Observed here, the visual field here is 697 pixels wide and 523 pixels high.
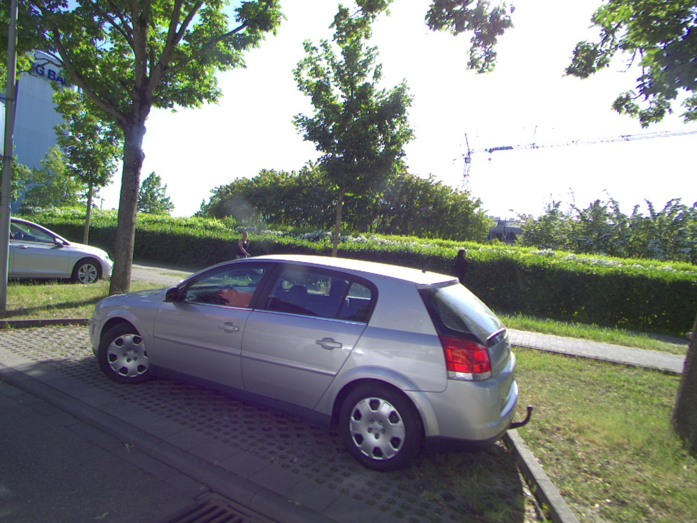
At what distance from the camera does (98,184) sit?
50.2 feet

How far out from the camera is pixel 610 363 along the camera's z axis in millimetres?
6530

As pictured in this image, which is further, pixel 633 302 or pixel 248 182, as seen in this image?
pixel 248 182

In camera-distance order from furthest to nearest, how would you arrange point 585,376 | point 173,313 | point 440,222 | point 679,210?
point 440,222 > point 679,210 > point 585,376 > point 173,313

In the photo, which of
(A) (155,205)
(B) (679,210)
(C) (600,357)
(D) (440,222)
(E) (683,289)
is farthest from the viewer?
(A) (155,205)

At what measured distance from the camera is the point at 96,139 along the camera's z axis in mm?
14587

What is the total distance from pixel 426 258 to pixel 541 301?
3.62 metres

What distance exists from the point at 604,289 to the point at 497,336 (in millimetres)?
10529

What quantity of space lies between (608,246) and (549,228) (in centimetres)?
412

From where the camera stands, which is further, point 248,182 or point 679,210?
point 248,182

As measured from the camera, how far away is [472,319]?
131 inches

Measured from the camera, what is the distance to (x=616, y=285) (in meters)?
11.8

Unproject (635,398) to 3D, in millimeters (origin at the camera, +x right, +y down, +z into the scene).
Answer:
(3555, 1631, 5321)

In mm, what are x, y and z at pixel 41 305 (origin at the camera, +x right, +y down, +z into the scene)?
(-5123, 711, 7097)

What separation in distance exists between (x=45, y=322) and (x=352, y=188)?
22.9 ft

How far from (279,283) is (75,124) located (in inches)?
602

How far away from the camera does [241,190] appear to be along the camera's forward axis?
3708 cm

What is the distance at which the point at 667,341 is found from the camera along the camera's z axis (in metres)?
9.57

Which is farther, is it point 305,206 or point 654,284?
point 305,206

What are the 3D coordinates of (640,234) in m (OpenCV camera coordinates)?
(18.63, -1.68, 27.70)

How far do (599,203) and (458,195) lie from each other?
28.9ft

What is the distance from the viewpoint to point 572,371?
6115 millimetres

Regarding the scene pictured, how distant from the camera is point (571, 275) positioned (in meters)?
12.2
